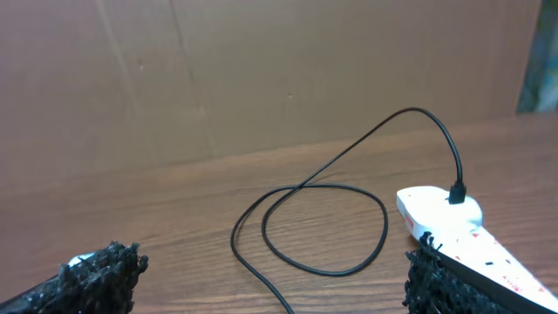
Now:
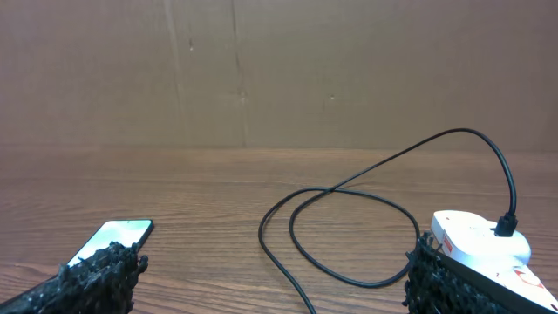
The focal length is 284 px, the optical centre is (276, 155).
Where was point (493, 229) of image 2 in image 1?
[448, 199]
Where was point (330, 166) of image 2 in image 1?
[298, 163]
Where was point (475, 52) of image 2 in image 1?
[415, 34]
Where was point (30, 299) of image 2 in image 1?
on the gripper
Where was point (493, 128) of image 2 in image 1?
[445, 103]
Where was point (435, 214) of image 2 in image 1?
[398, 193]
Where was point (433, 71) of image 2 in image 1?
[380, 57]
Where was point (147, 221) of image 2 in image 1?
hidden
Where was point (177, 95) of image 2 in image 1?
[135, 116]
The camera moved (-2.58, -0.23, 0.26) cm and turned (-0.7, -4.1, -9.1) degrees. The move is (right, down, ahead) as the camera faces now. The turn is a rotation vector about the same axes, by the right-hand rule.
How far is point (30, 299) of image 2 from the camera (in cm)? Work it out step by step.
Match in image 1: it moves with the camera, so can't triangulate
Estimated depth ≈ 5.7 cm
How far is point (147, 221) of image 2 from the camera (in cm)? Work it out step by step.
Match in image 1: hidden, so can't triangulate
Estimated depth ≈ 41.1 cm
